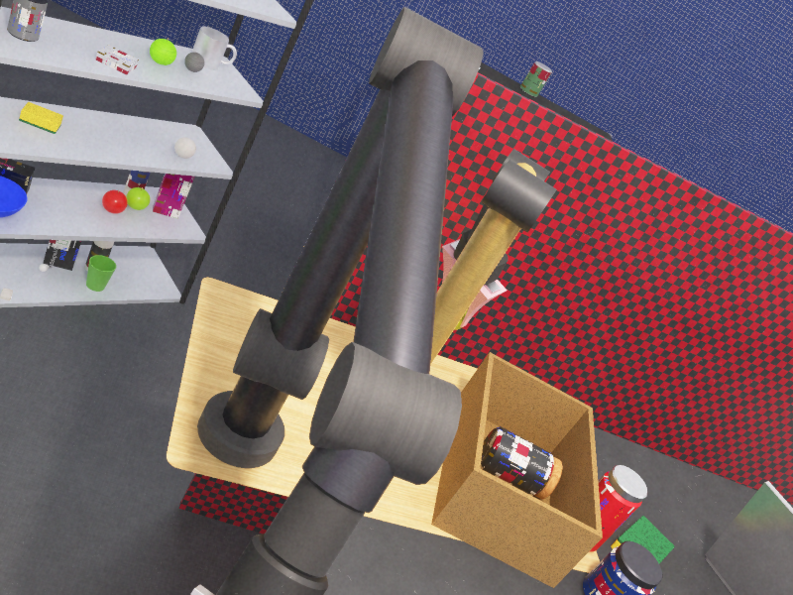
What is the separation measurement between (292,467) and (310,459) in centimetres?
47.0

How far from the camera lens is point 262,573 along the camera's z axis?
582 millimetres

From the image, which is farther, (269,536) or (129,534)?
(129,534)

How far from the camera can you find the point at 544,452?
1.225 m

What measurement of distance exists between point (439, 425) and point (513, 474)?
2.142 feet

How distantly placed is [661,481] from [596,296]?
436 mm

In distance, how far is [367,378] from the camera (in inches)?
22.95

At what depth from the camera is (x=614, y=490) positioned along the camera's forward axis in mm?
1152

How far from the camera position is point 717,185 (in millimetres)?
4249

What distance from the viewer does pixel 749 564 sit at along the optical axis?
1.252m

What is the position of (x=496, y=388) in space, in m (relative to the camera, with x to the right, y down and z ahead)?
(0.168, 0.153, 1.320)

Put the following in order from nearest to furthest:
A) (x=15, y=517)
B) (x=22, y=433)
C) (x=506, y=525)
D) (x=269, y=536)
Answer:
(x=269, y=536) → (x=506, y=525) → (x=15, y=517) → (x=22, y=433)

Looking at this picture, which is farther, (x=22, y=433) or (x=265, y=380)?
(x=22, y=433)

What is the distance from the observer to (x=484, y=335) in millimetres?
1780

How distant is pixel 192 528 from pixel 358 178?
1487 mm

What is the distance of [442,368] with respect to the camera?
4.662ft

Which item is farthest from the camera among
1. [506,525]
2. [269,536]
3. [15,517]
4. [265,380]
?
[15,517]

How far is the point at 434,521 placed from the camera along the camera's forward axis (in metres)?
1.092

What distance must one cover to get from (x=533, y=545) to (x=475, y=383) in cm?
29.1

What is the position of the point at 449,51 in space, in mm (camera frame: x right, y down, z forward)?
(54, -252, 798)

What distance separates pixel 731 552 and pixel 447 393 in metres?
0.913

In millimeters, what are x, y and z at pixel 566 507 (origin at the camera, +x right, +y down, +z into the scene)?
(259, 319, 1188)

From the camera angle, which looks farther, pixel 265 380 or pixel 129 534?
pixel 129 534
